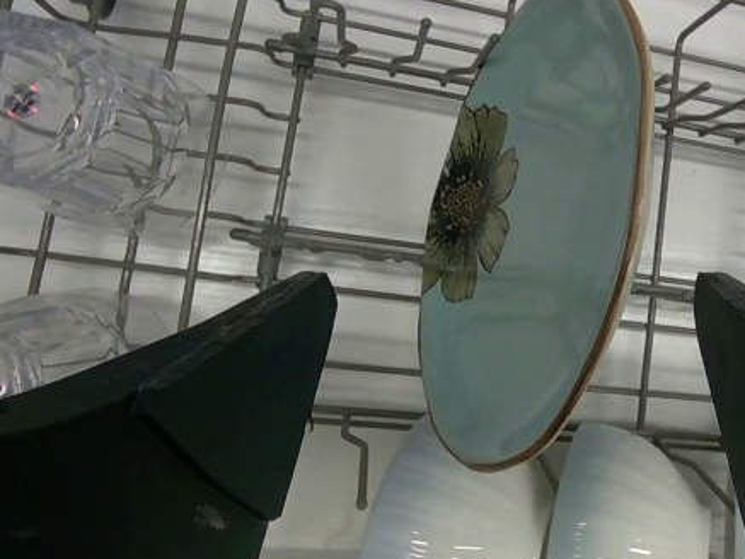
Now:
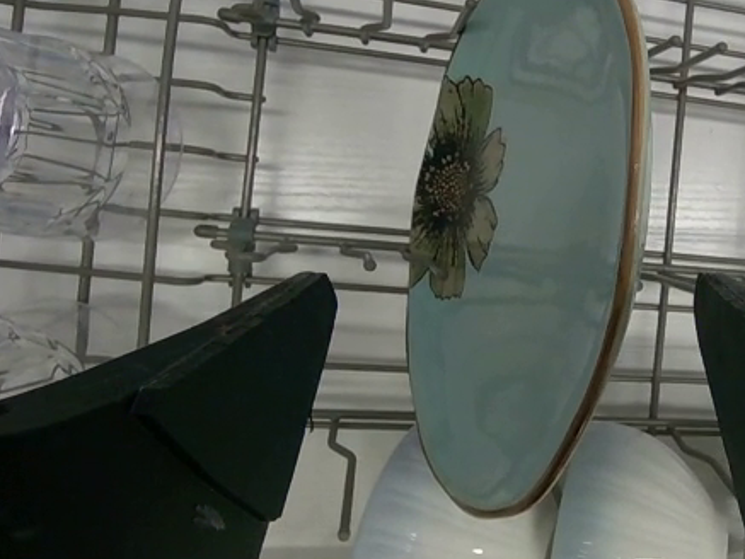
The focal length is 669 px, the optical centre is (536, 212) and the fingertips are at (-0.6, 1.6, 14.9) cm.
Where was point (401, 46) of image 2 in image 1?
[424, 80]
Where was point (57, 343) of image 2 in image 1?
[104, 321]
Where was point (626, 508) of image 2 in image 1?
[618, 491]
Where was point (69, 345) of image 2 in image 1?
[114, 325]
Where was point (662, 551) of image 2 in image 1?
[650, 531]
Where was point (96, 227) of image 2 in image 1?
[142, 223]
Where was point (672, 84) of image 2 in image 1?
[661, 124]
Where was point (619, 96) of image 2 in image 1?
[626, 121]
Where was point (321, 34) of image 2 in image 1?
[354, 66]
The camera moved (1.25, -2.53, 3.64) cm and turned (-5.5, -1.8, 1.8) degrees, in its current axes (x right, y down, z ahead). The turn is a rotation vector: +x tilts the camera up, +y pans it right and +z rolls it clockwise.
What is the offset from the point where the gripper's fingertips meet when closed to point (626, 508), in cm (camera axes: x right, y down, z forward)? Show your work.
In image 1: (618, 491)
Lens distortion: small
Without the rotation = (618, 491) rotated by (5.5, 1.8, -1.8) degrees = (644, 416)
Disparity in y = 416 − 508 = -92 px
Pixels from centre = 416 − 212 = 204 px
Depth = (focal length × move down − pixels from centre × move ahead) / disparity = (669 × (-2.53) − 204 × 3.64) / (-92) = (-1692.57 − 742.56) / (-92) = -2435.13 / (-92) = 26.5 cm
Right of the camera = (x − centre x) × depth / focal length = (626 − 536) × 26.5 / 669 = 3.6 cm
Down from the camera = (y − centre y) × depth / focal length = (508 − 212) × 26.5 / 669 = 11.7 cm
Offset = (right, down, depth) − fingertips = (3.6, 11.7, 26.5) − (-0.6, 1.6, 14.9) = (4.2, 10.1, 11.6) cm
Would closing now pinch that exact spot? no
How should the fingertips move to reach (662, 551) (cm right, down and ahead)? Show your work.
In image 1: (650, 531)
Lens distortion: small
Without the rotation = (650, 531) rotated by (5.5, 1.8, -1.8) degrees = (675, 453)
Disparity in y = 453 − 551 = -98 px
Pixels from centre = 453 − 212 = 241 px
Depth = (focal length × move down − pixels from centre × move ahead) / disparity = (669 × (-2.53) − 241 × 3.64) / (-98) = (-1692.57 − 877.24) / (-98) = -2569.81 / (-98) = 26.2 cm
Right of the camera = (x − centre x) × depth / focal length = (662 − 536) × 26.2 / 669 = 4.9 cm
Down from the camera = (y − centre y) × depth / focal length = (551 − 212) × 26.2 / 669 = 13.3 cm
Offset = (right, down, depth) − fingertips = (4.9, 13.3, 26.2) − (-0.6, 1.6, 14.9) = (5.5, 11.7, 11.3) cm
Would closing now pinch that exact spot? no
